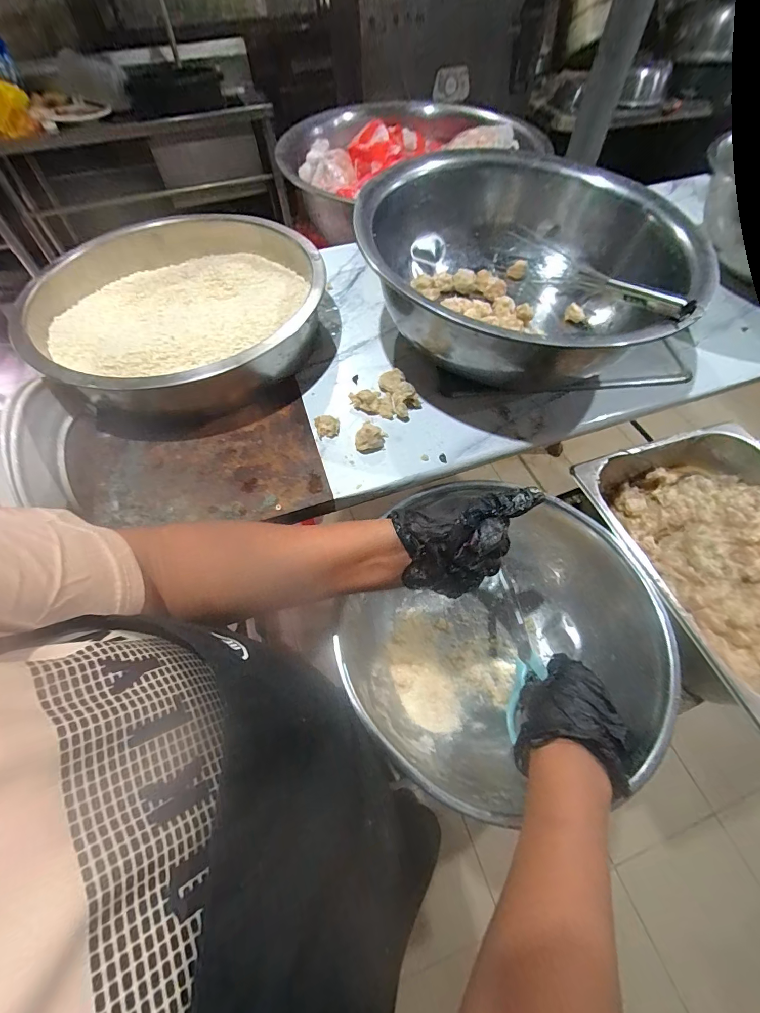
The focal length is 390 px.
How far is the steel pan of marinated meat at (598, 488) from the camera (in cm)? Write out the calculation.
Endpoints: (577, 465), (759, 729)
Real span ~ 38.6 cm
Span in pixels = sqrt((759 - 577)**2 + (729 - 465)**2) = 321 px
Distance = focal length * real span / span in pixels = 390 * 38.6 / 321 = 46.9 cm
